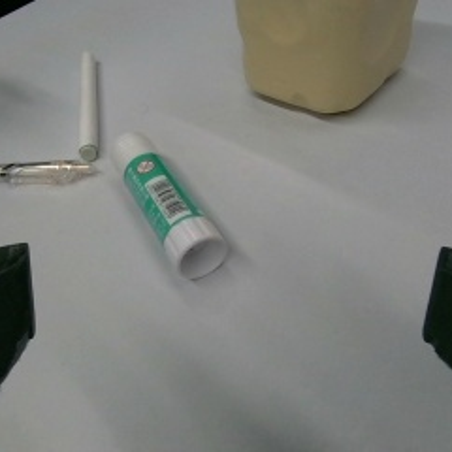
**Should a gripper that must stay clear of the white stick @ x=87, y=136 avoid moving right from the glue stick @ x=191, y=240, as seen by the camera?**
No

**Seen from the camera, does reaching the white stick @ x=87, y=136 from its left put the hand between the glue stick @ x=191, y=240 and the white stick @ x=87, y=136?**
No

**Which would a lidar pulse from the camera bounce back from sooner: the white stick @ x=87, y=136 or the glue stick @ x=191, y=240?**
The glue stick

